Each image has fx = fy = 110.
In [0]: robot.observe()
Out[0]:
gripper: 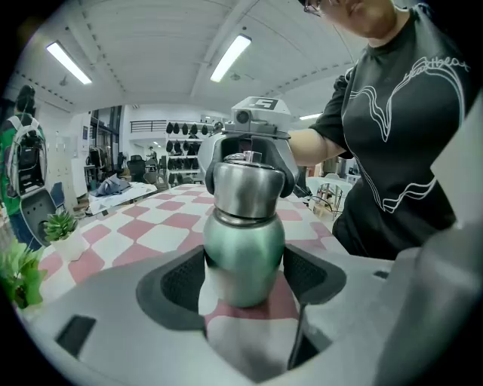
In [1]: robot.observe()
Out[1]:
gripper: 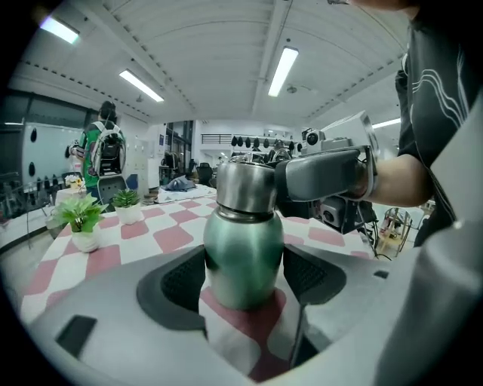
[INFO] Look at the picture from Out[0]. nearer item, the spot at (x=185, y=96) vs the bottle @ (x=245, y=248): the bottle @ (x=245, y=248)
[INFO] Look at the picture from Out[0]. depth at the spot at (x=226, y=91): 2.542 m
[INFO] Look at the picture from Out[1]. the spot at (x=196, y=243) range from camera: 0.188 m
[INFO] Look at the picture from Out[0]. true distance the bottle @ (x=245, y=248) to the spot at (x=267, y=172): 0.049 m
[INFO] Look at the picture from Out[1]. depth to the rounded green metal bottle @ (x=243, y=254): 0.065 m
